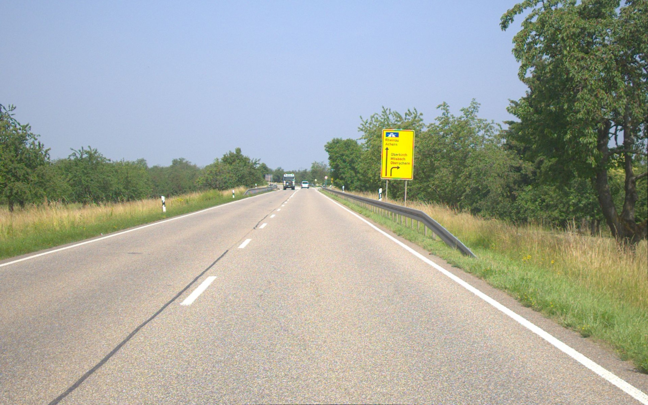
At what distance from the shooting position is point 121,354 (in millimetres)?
10000

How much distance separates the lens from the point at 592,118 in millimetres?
25330

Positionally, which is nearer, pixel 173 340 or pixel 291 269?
pixel 173 340

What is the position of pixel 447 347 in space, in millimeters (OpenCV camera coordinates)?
(1165, 1369, 10725)

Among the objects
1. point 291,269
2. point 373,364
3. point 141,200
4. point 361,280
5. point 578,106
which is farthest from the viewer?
point 141,200

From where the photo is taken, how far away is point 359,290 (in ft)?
53.2

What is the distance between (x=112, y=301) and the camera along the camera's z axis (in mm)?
14377

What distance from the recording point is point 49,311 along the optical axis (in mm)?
13193

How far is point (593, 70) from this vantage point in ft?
82.7

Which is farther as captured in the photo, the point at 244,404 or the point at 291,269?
the point at 291,269

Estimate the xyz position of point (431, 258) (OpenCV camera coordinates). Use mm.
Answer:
(2186, 1186, 23111)

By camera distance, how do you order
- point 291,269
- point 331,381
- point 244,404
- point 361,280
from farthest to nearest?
point 291,269, point 361,280, point 331,381, point 244,404

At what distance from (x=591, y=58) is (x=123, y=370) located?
18.3 meters

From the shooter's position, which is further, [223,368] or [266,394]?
[223,368]

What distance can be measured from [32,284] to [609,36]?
16874 millimetres

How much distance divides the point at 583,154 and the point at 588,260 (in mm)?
9553

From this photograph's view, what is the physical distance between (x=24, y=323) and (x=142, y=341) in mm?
1855

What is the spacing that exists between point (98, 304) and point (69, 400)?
6343mm

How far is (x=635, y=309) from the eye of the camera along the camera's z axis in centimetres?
1482

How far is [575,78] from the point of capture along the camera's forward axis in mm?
25633

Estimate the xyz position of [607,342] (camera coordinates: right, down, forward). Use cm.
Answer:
(272, 136, 1102)

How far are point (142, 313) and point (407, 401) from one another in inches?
226

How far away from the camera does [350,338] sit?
11.3m
